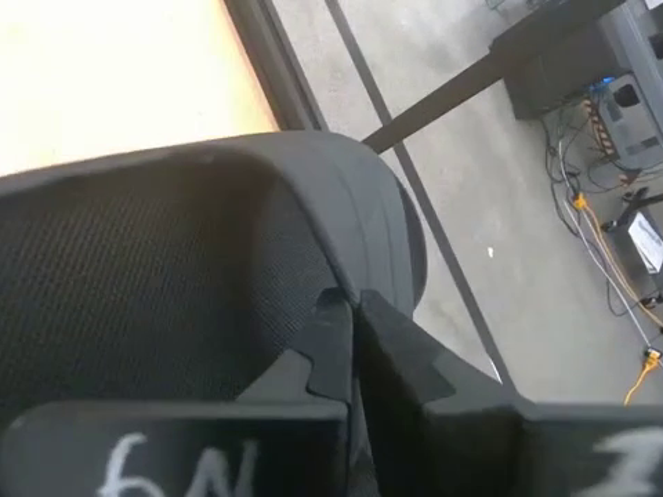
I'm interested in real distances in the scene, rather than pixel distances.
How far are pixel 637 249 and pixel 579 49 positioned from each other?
43.75 inches

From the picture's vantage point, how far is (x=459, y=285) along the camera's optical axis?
170.1 centimetres

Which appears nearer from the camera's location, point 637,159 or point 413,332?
point 413,332

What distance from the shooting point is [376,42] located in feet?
5.999

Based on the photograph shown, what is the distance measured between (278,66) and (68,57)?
11.5 cm

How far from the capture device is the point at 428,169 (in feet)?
5.822

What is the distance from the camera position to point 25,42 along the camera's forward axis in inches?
7.72

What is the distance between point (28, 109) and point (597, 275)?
268.4cm

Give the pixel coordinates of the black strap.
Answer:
[140,262]

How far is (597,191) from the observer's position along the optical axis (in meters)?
2.639

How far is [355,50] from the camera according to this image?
1.756 meters

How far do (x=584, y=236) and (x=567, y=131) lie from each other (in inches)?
24.22

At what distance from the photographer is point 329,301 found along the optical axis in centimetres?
9.8

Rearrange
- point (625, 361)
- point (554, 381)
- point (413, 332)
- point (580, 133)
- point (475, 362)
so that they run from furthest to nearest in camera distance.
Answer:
point (580, 133), point (625, 361), point (554, 381), point (475, 362), point (413, 332)

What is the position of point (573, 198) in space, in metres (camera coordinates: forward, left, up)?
(2.474, -1.295, 0.270)

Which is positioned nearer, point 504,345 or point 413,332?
point 413,332

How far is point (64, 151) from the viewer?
0.641 ft

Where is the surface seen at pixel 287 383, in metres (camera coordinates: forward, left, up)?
(0.063, 0.006, -0.019)
